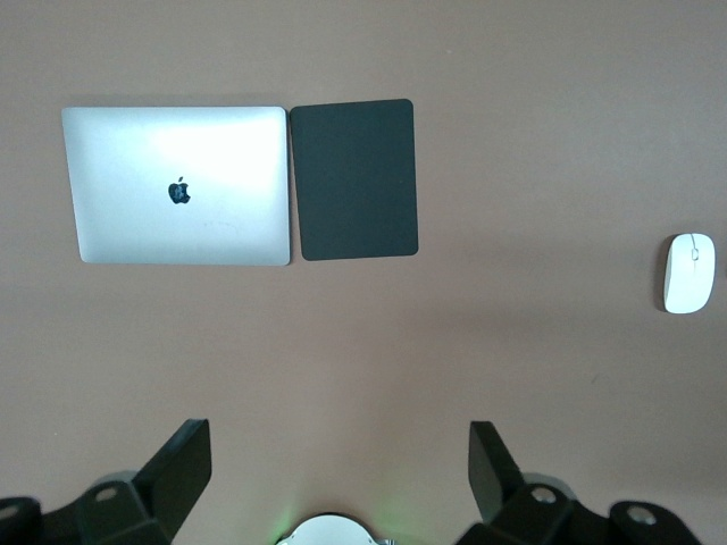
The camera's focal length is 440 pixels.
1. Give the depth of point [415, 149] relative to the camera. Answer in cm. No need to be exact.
Point [415, 149] sits about 59 cm away.
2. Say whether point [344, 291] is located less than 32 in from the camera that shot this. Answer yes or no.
Yes
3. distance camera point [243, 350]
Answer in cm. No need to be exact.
Approximately 65 cm.
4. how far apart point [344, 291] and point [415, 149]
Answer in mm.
~218 mm
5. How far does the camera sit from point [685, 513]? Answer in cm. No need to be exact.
Depth: 69 cm.
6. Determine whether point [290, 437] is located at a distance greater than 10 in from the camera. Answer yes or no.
Yes
